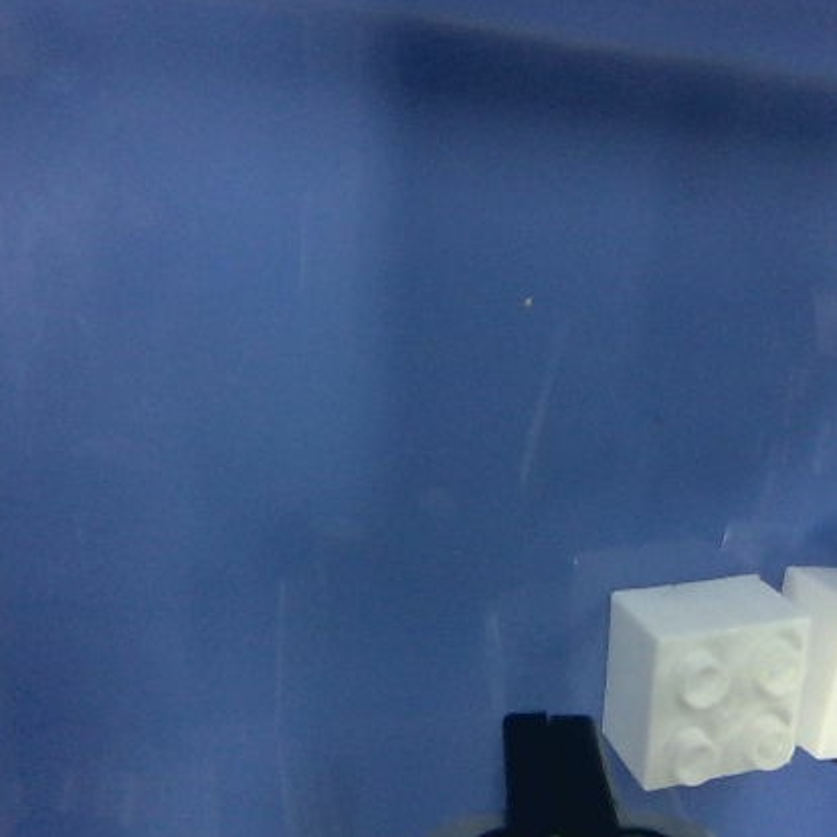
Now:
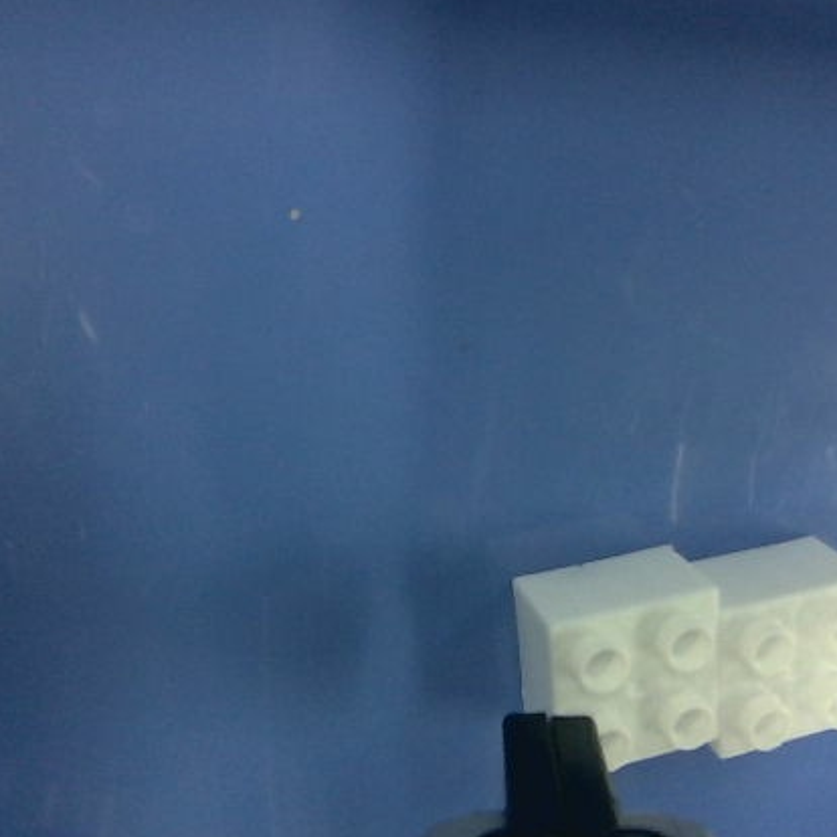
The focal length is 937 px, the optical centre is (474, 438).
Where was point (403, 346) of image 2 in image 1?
[580, 422]
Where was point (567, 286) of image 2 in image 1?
[726, 368]
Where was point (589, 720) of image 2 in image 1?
on the gripper
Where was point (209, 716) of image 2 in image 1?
[380, 758]
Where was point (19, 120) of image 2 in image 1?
[266, 217]
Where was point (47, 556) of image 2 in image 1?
[253, 612]
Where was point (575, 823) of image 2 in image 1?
on the gripper
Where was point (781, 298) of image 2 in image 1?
out of view
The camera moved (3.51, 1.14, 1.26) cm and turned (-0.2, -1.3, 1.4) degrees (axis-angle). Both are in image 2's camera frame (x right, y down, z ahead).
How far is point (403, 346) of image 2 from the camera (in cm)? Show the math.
Same point in image 1: (580, 422)
Lens distortion: small
Without the rotation = (580, 422) rotated by (0.2, 1.3, -1.4) degrees = (601, 416)
Disparity in x = 601 - 403 = 198 px
Pixels from centre = 601 - 474 = 127 px
Depth = (focal length * move right - pixels from centre * move ahead) / disparity = (937 * 3.51 - 127 * 1.26) / 198 = (3288.87 - 160.02) / 198 = 3128.85 / 198 = 15.8 cm
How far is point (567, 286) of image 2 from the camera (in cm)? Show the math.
Same point in image 1: (726, 368)
Lens distortion: small
Without the rotation = (726, 368) rotated by (0.2, 1.3, -1.4) degrees = (747, 358)
Disparity in x = 747 - 567 = 180 px
Pixels from centre = 747 - 474 = 273 px
Depth = (focal length * move right - pixels from centre * move ahead) / disparity = (937 * 3.51 - 273 * 1.26) / 180 = (3288.87 - 343.98) / 180 = 2944.89 / 180 = 16.4 cm
